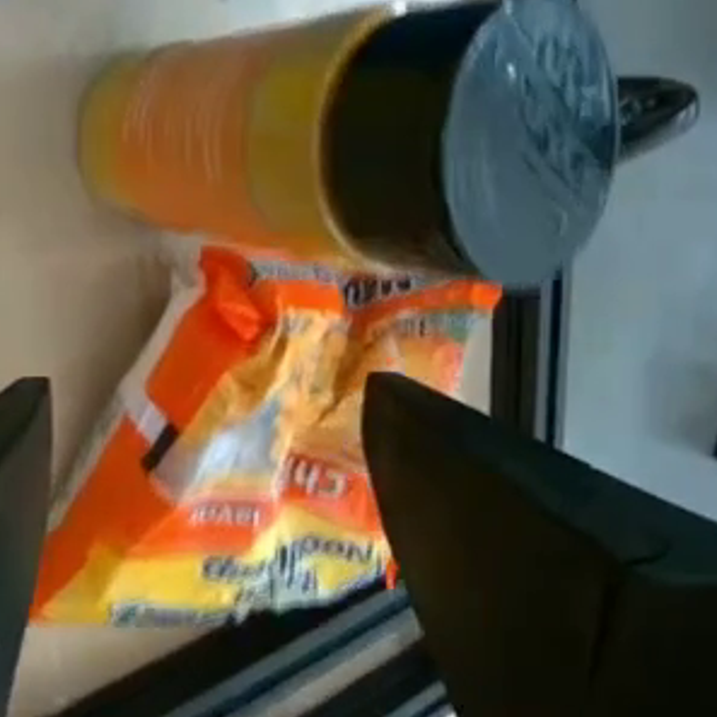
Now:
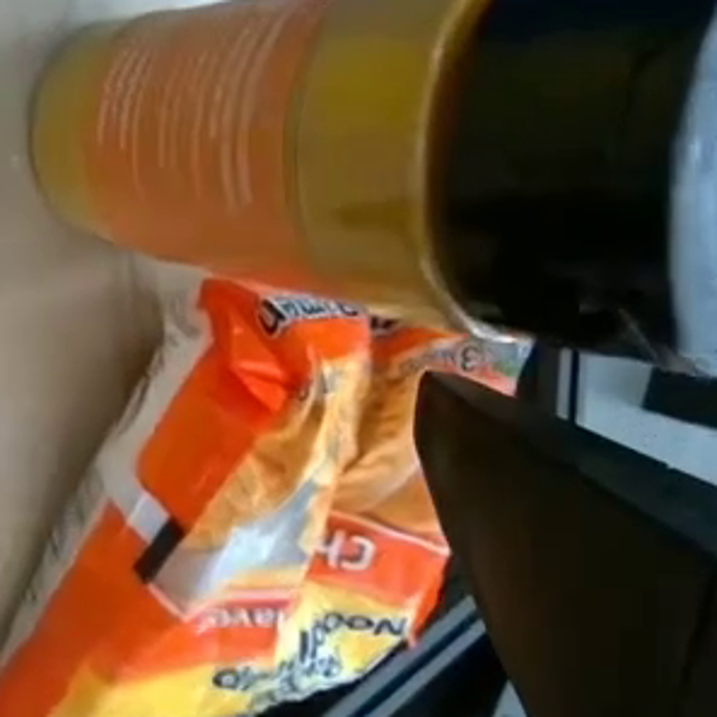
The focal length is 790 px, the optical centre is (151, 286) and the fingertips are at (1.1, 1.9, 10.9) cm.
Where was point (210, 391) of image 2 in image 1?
[201, 325]
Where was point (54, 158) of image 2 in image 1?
[95, 148]
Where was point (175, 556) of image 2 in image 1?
[171, 452]
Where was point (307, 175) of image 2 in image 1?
[256, 162]
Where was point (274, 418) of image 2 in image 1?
[247, 347]
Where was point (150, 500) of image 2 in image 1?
[155, 410]
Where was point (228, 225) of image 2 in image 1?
[210, 200]
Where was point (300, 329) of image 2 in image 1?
[273, 283]
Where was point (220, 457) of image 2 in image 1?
[206, 375]
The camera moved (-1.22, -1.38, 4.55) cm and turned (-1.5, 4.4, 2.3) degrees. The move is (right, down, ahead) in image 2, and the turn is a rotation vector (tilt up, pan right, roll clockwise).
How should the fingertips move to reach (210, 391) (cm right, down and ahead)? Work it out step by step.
Same point in image 1: (201, 325)
Lens distortion: small
With the camera's turn undone = (201, 325) rotated by (1.5, -4.4, -2.3) degrees = (141, 303)
Parallax in y = 303 - 391 = -88 px
Pixels from centre = 303 - 286 = 17 px
Depth = (focal length * move down - pixels from centre * move ahead) / parallax = (790 * (-1.38) - 17 * 4.55) / (-88) = (-1090.2 - 77.35) / (-88) = -1167.55 / (-88) = 13.3 cm
Right of the camera = (x - centre x) * depth / focal length = (210 - 151) * 13.3 / 790 = 1.0 cm
Down from the camera = (y - centre y) * depth / focal length = (391 - 286) * 13.3 / 790 = 1.8 cm
Offset = (right, down, depth) - fingertips = (1.0, 1.8, 13.3) - (1.1, 1.9, 10.9) = (-0.1, -0.1, 2.4) cm
Would the fingertips close on that exact spot? no
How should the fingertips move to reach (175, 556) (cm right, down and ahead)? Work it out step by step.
Same point in image 1: (171, 452)
Lens distortion: small
With the camera's turn undone = (171, 452) rotated by (1.5, -4.4, -2.3) degrees = (117, 431)
Parallax in y = 431 - 556 = -125 px
Pixels from centre = 431 - 286 = 145 px
Depth = (focal length * move down - pixels from centre * move ahead) / parallax = (790 * (-1.38) - 145 * 4.55) / (-125) = (-1090.2 - 659.75) / (-125) = -1749.95 / (-125) = 14.0 cm
Right of the camera = (x - centre x) * depth / focal length = (175 - 151) * 14.0 / 790 = 0.4 cm
Down from the camera = (y - centre y) * depth / focal length = (556 - 286) * 14.0 / 790 = 4.8 cm
Offset = (right, down, depth) - fingertips = (0.4, 4.8, 14.0) - (1.1, 1.9, 10.9) = (-0.7, 2.9, 3.1) cm
Would the fingertips close on that exact spot? no
